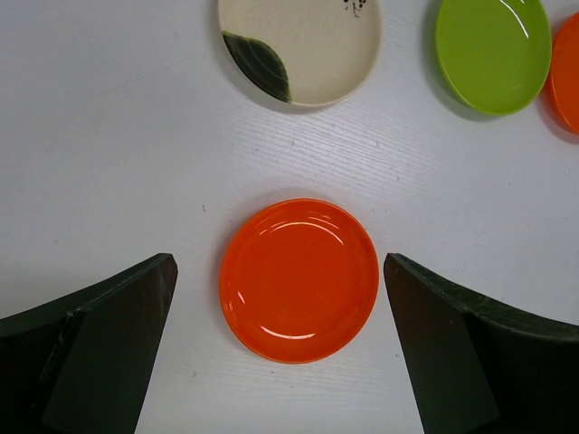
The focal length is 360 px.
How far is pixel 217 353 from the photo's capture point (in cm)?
31.3

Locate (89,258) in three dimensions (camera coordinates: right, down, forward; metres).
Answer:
(-0.162, 0.029, 0.281)

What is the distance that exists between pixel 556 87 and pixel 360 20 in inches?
9.69

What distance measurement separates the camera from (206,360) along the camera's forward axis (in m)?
0.311

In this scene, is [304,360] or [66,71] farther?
[304,360]

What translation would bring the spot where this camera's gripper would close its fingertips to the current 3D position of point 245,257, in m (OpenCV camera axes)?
(-0.034, 0.014, 0.158)

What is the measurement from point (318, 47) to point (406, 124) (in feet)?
0.372

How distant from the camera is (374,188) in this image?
13.64 inches

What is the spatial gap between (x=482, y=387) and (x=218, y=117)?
11.00 inches

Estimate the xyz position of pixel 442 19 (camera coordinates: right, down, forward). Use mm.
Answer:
(151, -203, 350)

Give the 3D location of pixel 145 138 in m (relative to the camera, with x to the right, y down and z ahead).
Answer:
(-0.120, -0.068, 0.288)

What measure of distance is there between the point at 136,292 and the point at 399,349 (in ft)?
1.039

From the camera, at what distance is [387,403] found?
364 millimetres

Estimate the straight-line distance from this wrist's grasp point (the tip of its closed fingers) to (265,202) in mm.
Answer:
173

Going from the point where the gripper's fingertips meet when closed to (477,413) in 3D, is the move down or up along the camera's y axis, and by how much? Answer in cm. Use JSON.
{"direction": "down", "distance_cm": 2.7}

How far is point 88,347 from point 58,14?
0.290 metres

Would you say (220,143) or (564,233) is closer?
(220,143)

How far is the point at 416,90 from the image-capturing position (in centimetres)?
35.3

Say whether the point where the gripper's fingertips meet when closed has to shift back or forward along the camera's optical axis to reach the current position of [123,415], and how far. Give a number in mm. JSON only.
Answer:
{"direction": "back", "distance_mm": 43}

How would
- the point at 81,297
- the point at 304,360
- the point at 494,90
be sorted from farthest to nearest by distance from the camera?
the point at 494,90, the point at 304,360, the point at 81,297

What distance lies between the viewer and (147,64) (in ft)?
0.935

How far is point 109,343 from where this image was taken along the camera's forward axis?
98mm

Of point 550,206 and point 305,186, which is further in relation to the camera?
point 550,206

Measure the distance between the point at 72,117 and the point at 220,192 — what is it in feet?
0.416

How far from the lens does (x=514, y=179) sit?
1.292ft

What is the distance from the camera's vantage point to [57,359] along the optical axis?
7.7cm

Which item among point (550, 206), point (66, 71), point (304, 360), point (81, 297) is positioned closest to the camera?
point (81, 297)
